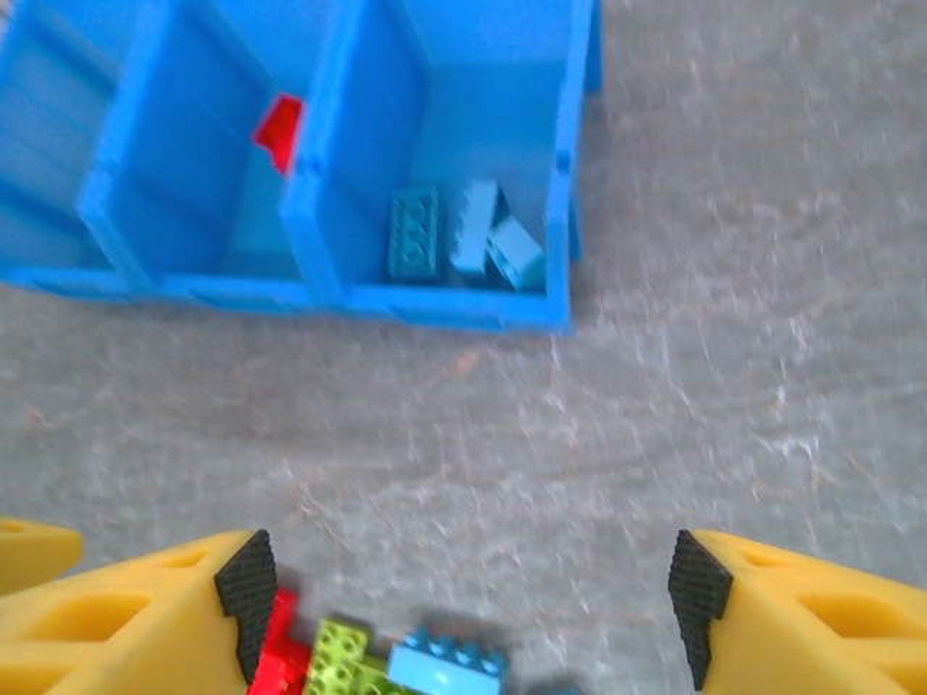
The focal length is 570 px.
Q1. How far forward along the gripper's pointing direction does the blue brick at (413, 223) sit relative to the gripper's fingertips?
A1. 0.326 m.

Q2. From the jaws, how far left or right is the blue brick at (413, 223)?
A2. Left 0.040 m.

